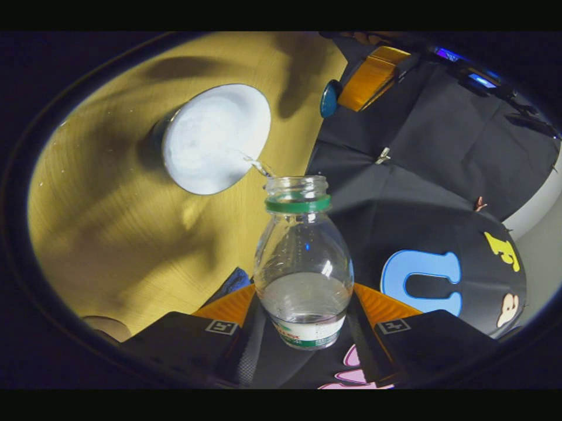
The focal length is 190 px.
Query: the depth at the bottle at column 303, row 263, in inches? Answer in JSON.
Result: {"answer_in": 3.5}
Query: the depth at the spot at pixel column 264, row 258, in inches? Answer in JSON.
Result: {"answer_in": 3.8}
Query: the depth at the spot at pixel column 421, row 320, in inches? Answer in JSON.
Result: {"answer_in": 2.2}
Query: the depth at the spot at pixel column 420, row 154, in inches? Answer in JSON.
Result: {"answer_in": 19.8}
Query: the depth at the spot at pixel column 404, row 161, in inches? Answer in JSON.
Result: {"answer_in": 20.6}
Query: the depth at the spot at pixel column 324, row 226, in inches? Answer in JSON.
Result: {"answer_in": 3.6}
